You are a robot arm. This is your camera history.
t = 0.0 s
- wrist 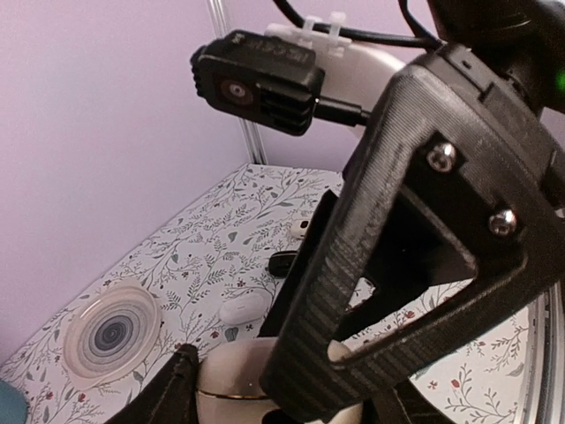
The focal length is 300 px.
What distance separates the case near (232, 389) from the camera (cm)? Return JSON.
{"estimate_cm": 7.3}
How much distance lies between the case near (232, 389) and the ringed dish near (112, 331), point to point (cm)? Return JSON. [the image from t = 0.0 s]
{"estimate_cm": 43.0}
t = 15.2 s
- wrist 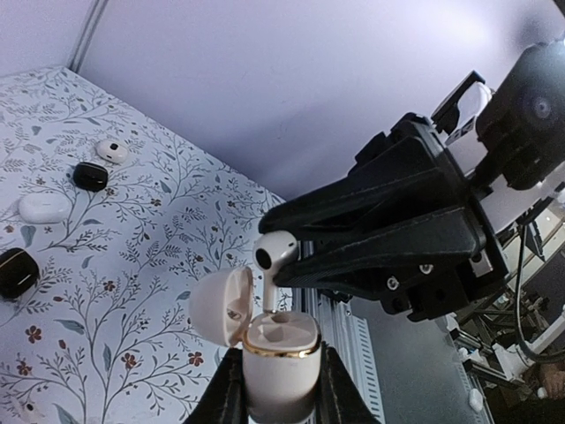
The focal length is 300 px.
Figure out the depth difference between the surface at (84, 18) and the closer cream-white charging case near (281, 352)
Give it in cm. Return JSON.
{"estimate_cm": 46.6}
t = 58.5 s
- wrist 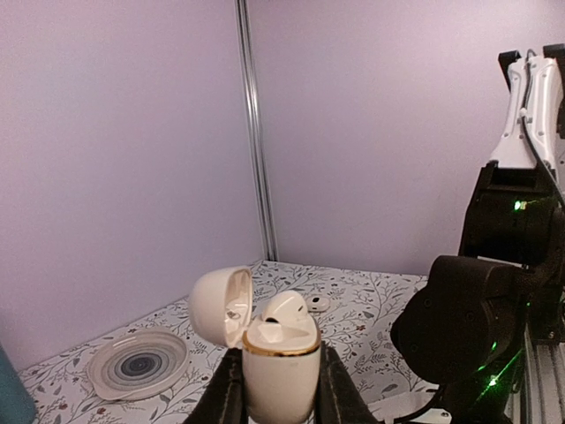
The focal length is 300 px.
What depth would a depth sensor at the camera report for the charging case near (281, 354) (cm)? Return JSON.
{"estimate_cm": 6.8}
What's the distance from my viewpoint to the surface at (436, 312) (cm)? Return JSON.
{"estimate_cm": 14.0}
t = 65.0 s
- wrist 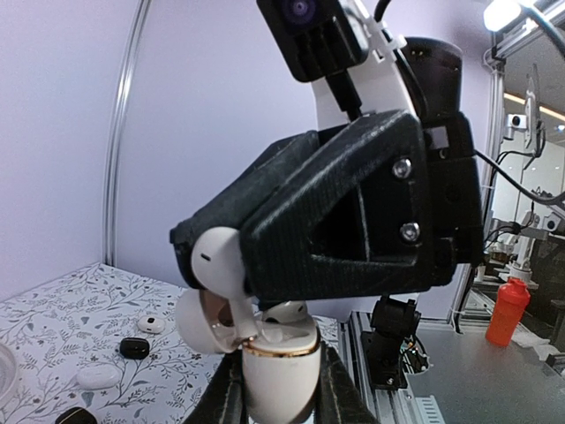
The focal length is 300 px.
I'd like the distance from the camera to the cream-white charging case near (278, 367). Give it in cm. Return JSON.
{"estimate_cm": 6.7}
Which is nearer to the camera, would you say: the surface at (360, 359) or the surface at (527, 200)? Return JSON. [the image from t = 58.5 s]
{"estimate": "surface at (527, 200)"}
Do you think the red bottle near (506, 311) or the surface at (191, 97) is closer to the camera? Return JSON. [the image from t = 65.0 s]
{"estimate": "red bottle near (506, 311)"}
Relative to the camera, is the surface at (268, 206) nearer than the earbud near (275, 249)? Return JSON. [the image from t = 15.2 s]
{"estimate": false}
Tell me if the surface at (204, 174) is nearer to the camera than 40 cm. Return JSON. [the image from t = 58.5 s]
{"estimate": false}
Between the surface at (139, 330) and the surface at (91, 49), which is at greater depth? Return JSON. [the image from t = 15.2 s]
{"estimate": "surface at (91, 49)"}
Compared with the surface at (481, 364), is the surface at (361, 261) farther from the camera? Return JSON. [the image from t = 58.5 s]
{"estimate": true}
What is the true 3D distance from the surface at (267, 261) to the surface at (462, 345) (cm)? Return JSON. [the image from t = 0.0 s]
{"estimate_cm": 44.0}
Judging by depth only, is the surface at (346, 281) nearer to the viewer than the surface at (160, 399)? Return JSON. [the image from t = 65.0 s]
{"estimate": true}
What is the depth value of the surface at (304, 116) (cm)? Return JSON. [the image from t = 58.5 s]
{"estimate_cm": 84.4}
